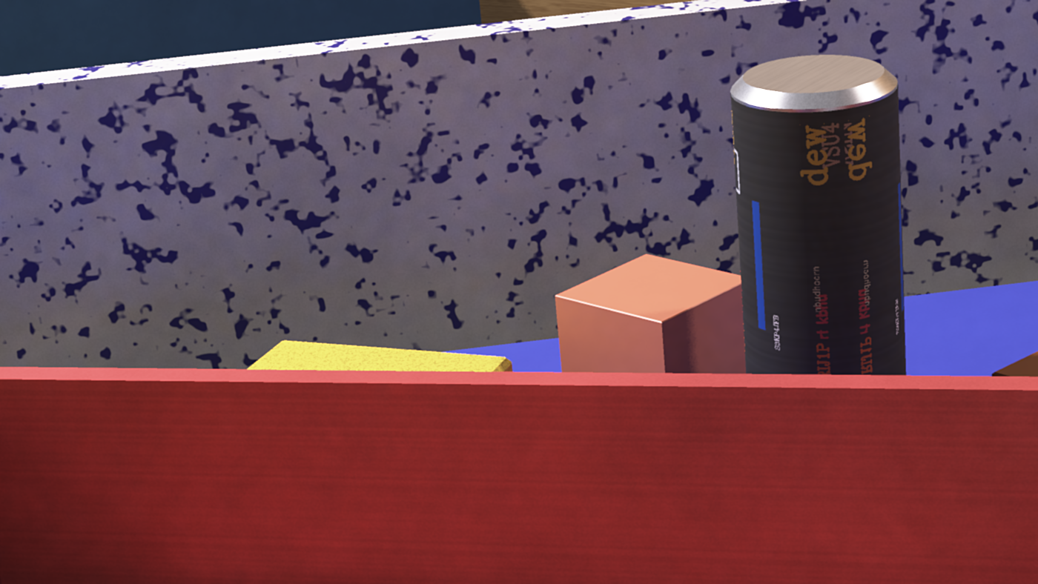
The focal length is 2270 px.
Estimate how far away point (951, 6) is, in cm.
94.8
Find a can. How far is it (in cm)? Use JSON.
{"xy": [820, 216], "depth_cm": 71.2}
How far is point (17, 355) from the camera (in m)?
0.957
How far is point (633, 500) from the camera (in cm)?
66.2
